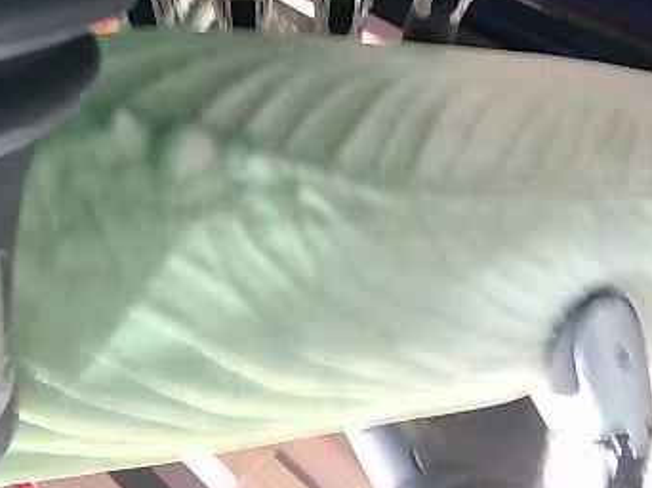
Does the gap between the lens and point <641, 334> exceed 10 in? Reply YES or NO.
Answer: NO
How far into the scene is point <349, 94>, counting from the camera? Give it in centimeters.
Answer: 11.4 cm
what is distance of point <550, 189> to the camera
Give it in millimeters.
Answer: 136 mm
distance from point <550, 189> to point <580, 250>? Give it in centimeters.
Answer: 1.7 cm
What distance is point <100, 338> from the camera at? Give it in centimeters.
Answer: 9.9 cm
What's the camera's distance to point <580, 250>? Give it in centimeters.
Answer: 14.1 cm
